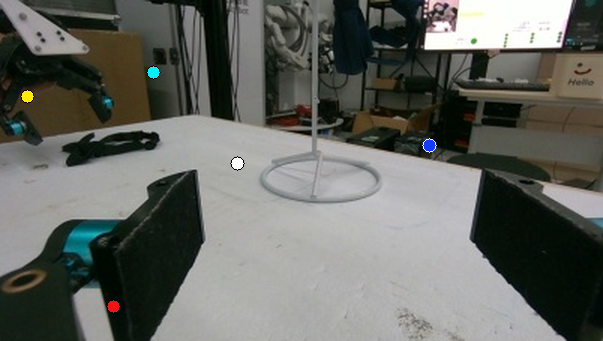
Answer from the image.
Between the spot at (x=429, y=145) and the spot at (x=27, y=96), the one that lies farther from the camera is the spot at (x=429, y=145).
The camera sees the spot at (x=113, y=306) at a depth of 0.06 metres.
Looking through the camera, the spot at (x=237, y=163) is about 0.43 metres away.
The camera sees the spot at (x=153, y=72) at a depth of 2.34 metres.
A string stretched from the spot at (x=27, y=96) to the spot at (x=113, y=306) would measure 0.49 metres.
